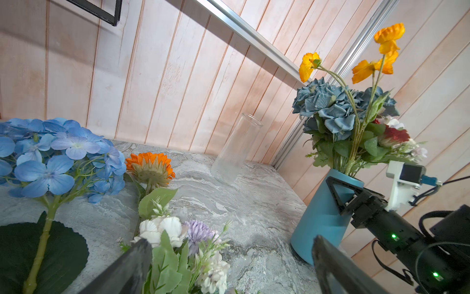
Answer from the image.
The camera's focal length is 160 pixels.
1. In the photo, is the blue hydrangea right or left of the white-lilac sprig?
Left
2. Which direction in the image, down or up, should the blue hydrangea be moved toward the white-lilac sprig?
Down
